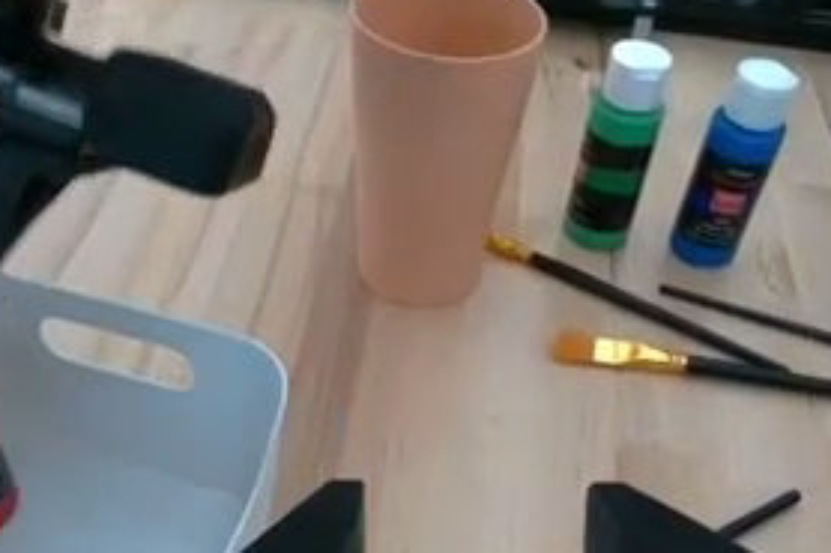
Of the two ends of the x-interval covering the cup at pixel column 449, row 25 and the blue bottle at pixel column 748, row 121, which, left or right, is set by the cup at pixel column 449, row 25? left
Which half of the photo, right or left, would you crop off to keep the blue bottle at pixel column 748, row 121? left
